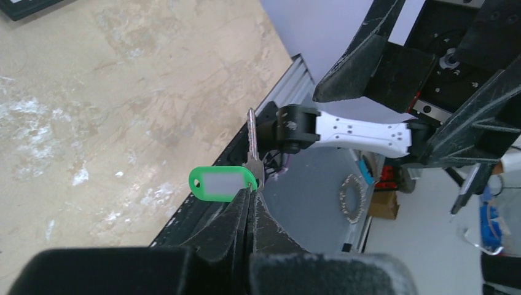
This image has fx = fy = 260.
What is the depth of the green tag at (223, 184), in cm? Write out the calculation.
Actual size ≈ 2.1 cm
Endpoints: (223, 166), (223, 201)
Size in the image = 201 - 166 = 35 px
Distance = focal length · actual size / size in the image = 260 · 2.1 / 35 = 15.6 cm
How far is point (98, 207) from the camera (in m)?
0.36
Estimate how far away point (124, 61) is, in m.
0.40
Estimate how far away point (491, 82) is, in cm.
14.8
